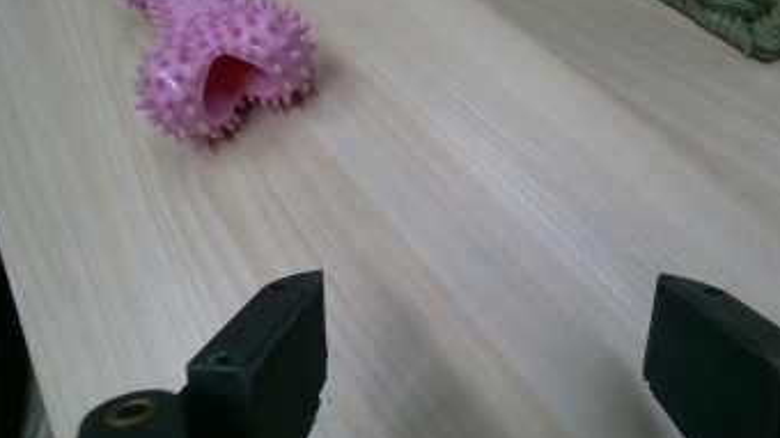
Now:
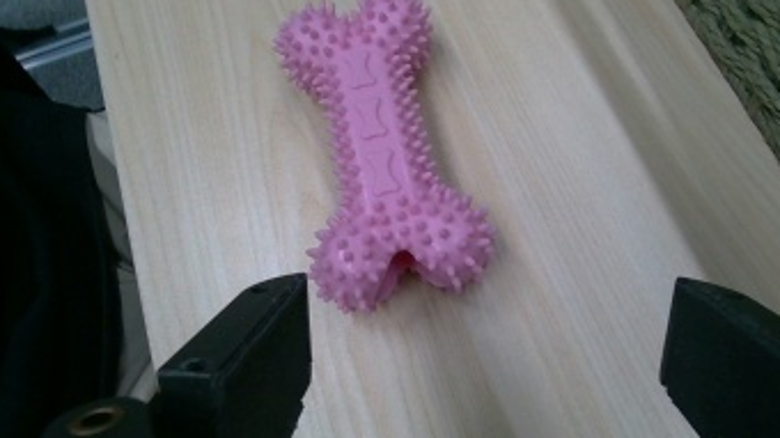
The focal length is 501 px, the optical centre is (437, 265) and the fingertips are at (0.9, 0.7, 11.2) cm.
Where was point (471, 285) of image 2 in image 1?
[309, 97]
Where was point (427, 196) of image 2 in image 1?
[236, 7]
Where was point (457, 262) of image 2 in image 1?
[284, 59]
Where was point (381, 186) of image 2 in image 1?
[192, 11]
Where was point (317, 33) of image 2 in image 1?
out of view
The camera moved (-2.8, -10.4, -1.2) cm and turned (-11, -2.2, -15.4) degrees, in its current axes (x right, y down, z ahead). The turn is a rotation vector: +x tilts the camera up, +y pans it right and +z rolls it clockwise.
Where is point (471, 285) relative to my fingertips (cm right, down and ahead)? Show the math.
Same point in image 1: (309, 97)
Lens distortion: small
Corrected for the turn = (309, 97) rotated by (11, 2.2, 15.4) degrees = (385, -45)
Parallax in y = -45 − 285 = -330 px
Pixels from centre = -45 − 265 = -310 px
Depth = (focal length × move down − pixels from centre × move ahead) / parallax = (501 × (-10.4) − (-310) × (-1.2)) / (-330) = (-5210.4 − 372) / (-330) = -5582.4 / (-330) = 16.9 cm
Right of the camera = (x − centre x) × depth / focal length = (471 − 437) × 16.9 / 501 = 1.1 cm
Down from the camera = (y − centre y) × depth / focal length = (285 − 265) × 16.9 / 501 = 0.7 cm
From the fingertips = (right, down, depth) − fingertips = (1.1, 0.7, 16.9) − (0.9, 0.7, 11.2) = (0.2, 0.0, 5.7) cm
Between the fingers? no
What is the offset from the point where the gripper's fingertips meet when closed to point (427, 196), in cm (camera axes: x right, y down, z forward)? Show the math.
Same point in image 1: (236, 7)
Lens distortion: small
Corrected for the turn = (236, 7) rotated by (11, 2.2, 15.4) degrees = (330, -175)
Parallax in y = -175 − 196 = -371 px
Pixels from centre = -175 − 265 = -440 px
Depth = (focal length × move down − pixels from centre × move ahead) / parallax = (501 × (-10.4) − (-440) × (-1.2)) / (-371) = (-5210.4 − 528) / (-371) = -5738.4 / (-371) = 15.5 cm
Right of the camera = (x − centre x) × depth / focal length = (427 − 437) × 15.5 / 501 = -0.3 cm
Down from the camera = (y − centre y) × depth / focal length = (196 − 265) × 15.5 / 501 = -2.1 cm
From the fingertips = (right, down, depth) − fingertips = (-0.3, -2.1, 15.5) − (0.9, 0.7, 11.2) = (-1.2, -2.8, 4.3) cm
Between the fingers? no
